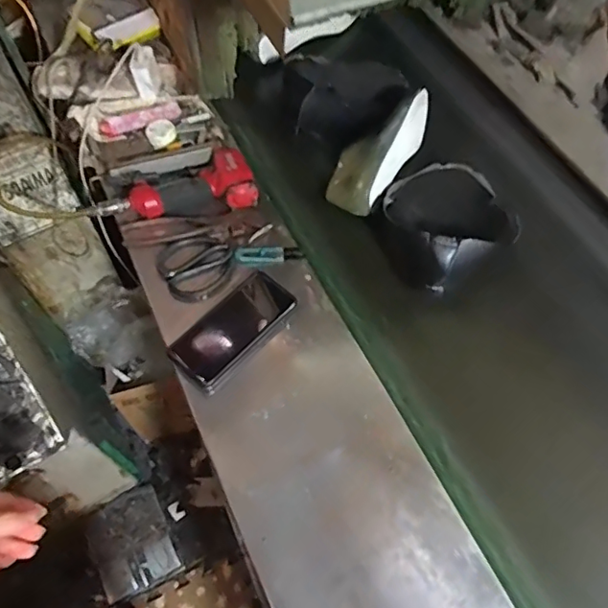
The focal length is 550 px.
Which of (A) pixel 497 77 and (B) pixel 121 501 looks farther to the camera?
(B) pixel 121 501

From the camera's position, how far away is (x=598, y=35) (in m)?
0.966

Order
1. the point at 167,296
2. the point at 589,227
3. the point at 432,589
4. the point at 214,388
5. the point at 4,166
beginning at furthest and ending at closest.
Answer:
the point at 4,166 → the point at 589,227 → the point at 167,296 → the point at 214,388 → the point at 432,589

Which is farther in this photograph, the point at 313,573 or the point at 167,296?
the point at 167,296

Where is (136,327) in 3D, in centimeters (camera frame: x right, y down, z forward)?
(-37.5, 5.3, 122.4)

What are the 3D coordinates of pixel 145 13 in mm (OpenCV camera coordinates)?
(-315, -575, 1083)

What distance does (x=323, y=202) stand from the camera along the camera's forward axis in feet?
2.823

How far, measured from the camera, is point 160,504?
1.411 m

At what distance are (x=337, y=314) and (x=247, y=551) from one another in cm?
30.5

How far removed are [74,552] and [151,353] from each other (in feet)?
1.722

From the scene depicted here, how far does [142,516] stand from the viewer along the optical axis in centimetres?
136.4

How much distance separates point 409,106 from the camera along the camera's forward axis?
84.6 centimetres

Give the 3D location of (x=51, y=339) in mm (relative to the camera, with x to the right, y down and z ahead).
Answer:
(-514, 73, 1111)

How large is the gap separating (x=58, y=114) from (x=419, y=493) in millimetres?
907

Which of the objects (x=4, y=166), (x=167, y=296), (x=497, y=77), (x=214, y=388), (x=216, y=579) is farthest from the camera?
(x=216, y=579)

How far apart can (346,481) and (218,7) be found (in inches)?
28.31

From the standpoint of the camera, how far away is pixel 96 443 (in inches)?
42.85

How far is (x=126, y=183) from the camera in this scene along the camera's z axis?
85.7 cm

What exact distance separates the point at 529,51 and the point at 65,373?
3.605ft

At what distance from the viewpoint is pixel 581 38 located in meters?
0.980

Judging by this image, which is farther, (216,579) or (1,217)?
(216,579)

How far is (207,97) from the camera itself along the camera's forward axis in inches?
38.55

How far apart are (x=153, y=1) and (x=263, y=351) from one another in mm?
743
